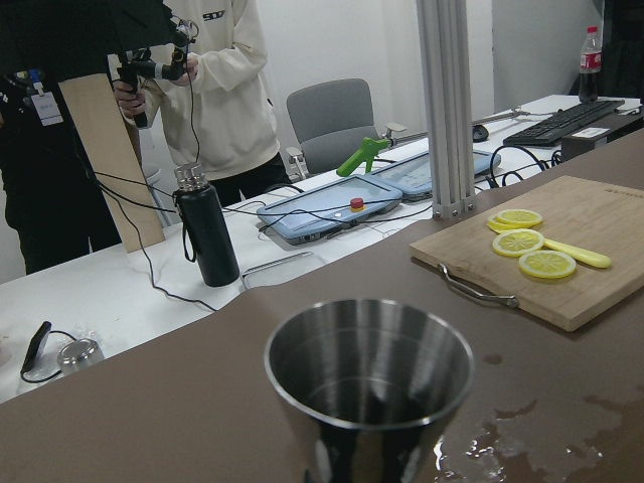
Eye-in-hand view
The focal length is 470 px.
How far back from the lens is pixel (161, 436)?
42.1 centimeters.
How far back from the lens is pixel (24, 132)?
131.2 centimeters.
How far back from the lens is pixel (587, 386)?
38.8 centimeters.
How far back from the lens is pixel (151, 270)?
97.1 centimeters.
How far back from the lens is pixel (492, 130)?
151.1 centimeters.
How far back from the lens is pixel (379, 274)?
61.2 centimeters.
